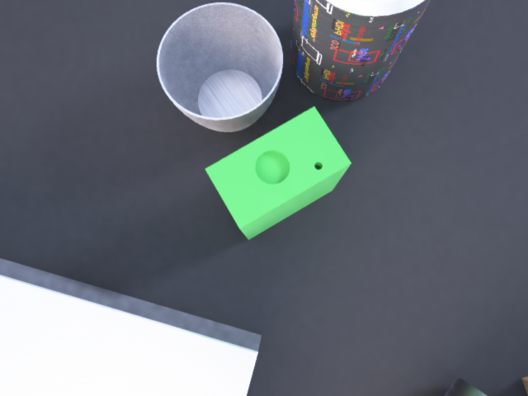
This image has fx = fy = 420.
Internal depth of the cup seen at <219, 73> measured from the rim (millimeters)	58
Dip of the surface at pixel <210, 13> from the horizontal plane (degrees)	86
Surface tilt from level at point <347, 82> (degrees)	90
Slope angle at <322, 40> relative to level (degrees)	90
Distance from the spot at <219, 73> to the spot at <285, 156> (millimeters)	119
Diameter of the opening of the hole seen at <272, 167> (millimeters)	18
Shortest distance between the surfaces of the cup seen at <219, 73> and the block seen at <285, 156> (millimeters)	20
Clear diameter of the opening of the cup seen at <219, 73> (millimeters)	72
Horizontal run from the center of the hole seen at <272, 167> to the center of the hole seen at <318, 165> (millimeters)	24
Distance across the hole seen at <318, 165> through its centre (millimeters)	4
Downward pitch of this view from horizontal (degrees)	80
